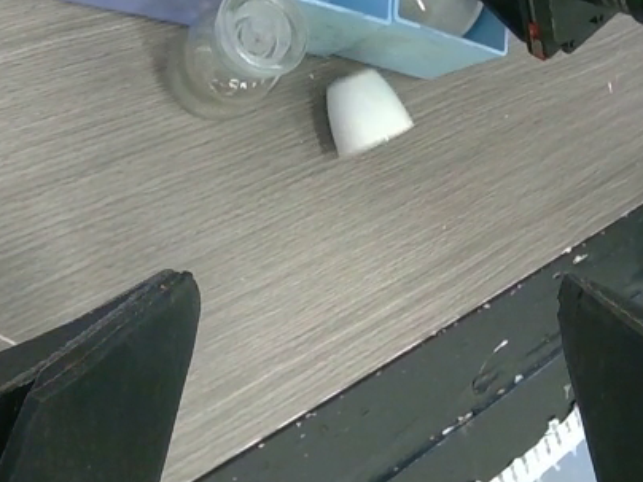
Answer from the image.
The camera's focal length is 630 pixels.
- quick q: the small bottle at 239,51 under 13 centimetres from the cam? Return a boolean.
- False
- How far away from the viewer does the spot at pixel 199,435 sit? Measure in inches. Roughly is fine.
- 13 inches
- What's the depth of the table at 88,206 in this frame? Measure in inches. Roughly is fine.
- 12 inches
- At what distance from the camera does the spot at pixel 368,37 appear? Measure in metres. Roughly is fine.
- 0.32 metres
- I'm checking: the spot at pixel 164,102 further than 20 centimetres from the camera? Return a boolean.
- True
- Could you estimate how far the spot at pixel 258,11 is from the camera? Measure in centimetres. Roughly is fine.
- 25 centimetres
